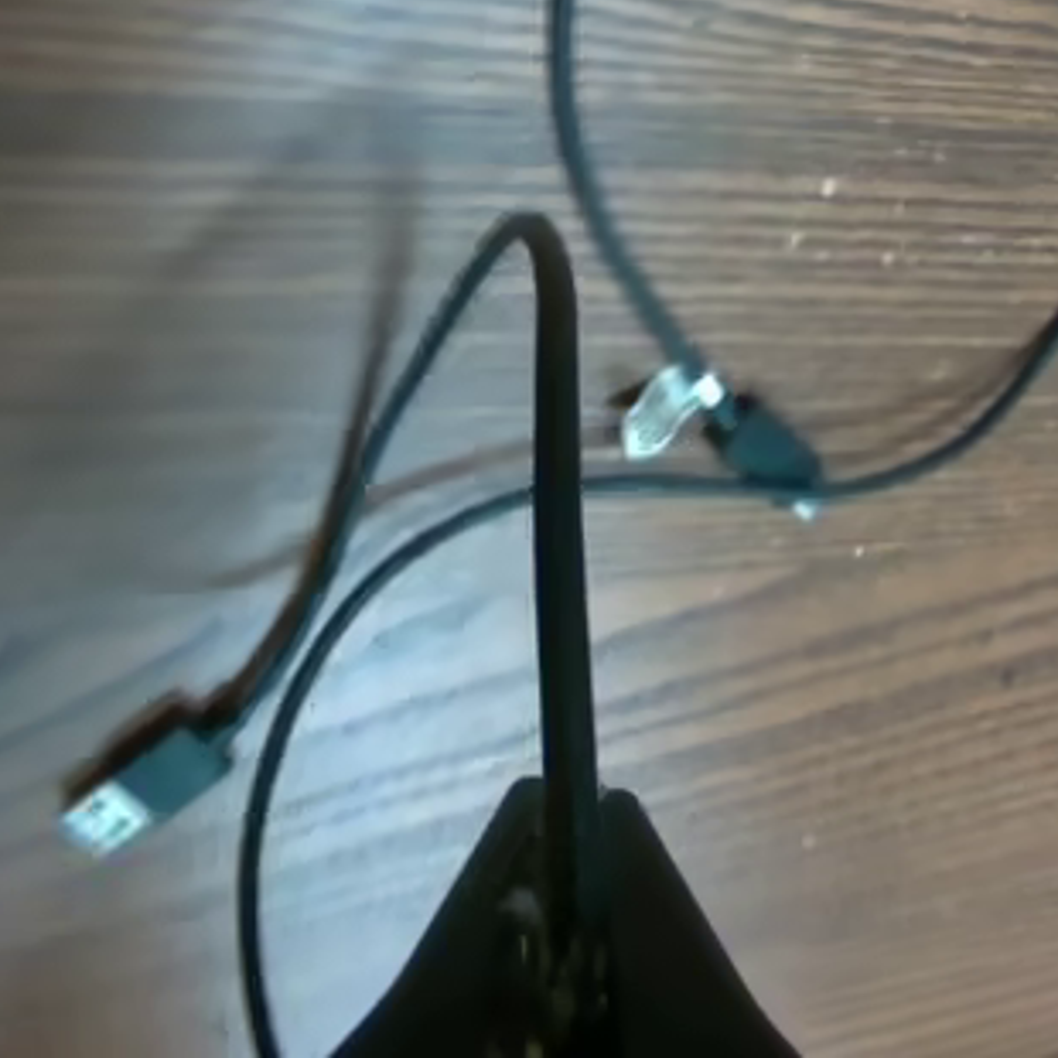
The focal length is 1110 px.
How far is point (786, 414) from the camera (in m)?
0.21
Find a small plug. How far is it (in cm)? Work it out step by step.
Position in the image: (168, 762)
Edge pixels: (116, 743), (170, 813)
Span in pixels = √((170 - 116)² + (813 - 743)²) = 88 px
Real span ≈ 1.7 cm
Depth = focal length × real span / span in pixels = 1110 × 1.7 / 88 = 21.4 cm
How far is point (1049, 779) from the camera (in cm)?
28.7
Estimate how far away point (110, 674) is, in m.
0.20
